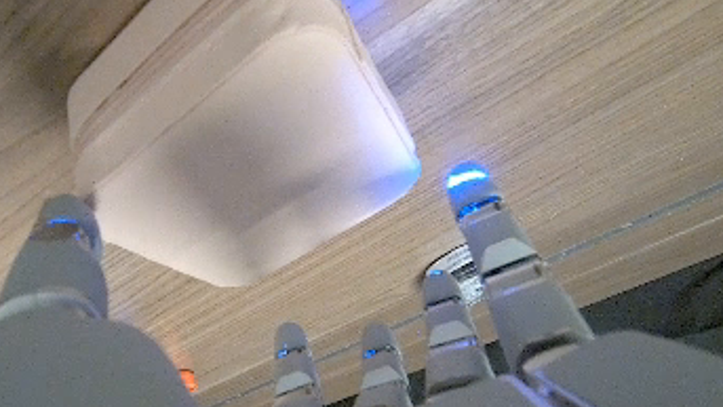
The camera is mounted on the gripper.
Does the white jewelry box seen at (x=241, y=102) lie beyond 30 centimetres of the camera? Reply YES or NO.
NO

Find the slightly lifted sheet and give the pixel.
I can't see the slightly lifted sheet here.

